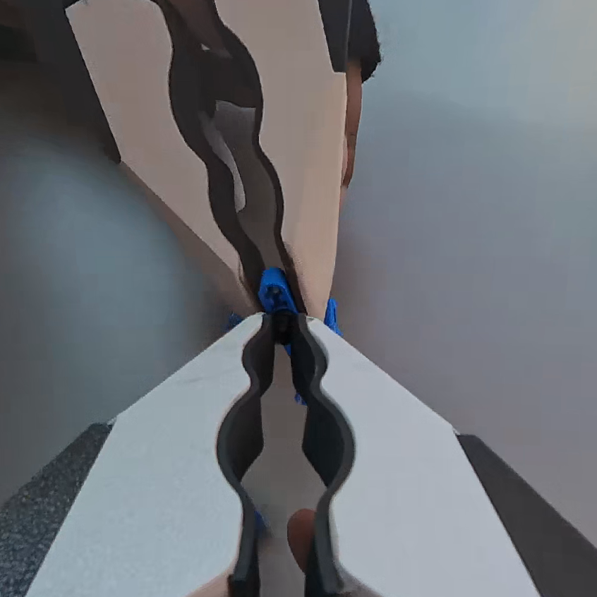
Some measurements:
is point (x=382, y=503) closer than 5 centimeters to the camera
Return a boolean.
false

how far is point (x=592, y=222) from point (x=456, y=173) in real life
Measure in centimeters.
Close to 5.4 centimeters.

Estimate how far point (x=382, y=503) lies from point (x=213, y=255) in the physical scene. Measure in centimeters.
It's about 9.1 centimeters.

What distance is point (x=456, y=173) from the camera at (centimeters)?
About 23.8 centimeters.

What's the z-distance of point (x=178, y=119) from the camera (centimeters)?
Roughly 15.5 centimeters from the viewpoint.

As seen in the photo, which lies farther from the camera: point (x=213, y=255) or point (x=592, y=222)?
Point (x=592, y=222) is further.

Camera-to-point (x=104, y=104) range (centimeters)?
It's 15.7 centimeters away.

